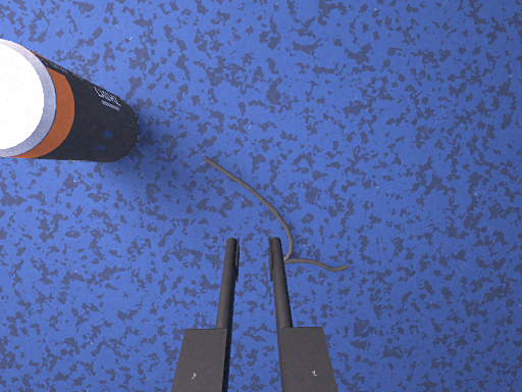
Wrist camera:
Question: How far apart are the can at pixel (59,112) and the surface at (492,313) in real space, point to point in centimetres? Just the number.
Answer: 42.4

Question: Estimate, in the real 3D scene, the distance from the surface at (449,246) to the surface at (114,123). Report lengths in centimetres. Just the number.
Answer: 33.8

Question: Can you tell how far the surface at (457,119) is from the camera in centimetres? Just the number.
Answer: 28.1

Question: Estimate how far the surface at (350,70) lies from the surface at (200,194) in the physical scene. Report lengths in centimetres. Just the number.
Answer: 19.3

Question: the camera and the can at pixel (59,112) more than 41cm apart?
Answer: No

